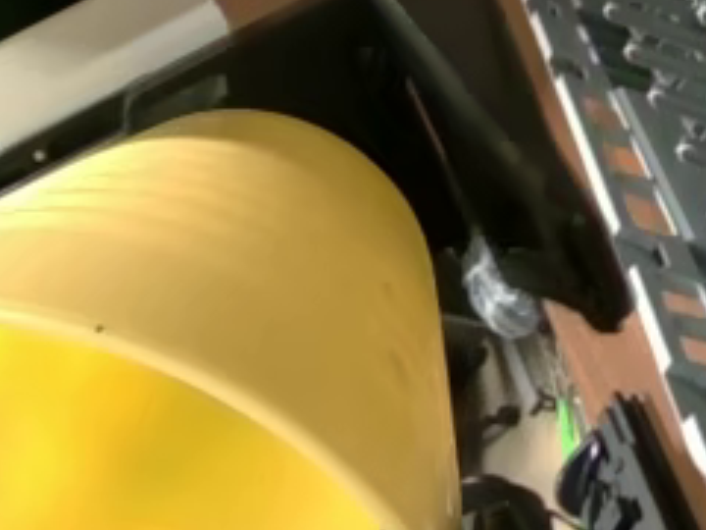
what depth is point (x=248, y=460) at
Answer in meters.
0.141

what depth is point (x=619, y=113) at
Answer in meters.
0.565

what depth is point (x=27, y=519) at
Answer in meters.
0.134

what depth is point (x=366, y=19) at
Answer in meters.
0.175

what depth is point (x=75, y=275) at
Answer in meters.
0.078

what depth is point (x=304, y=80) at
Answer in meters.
0.178

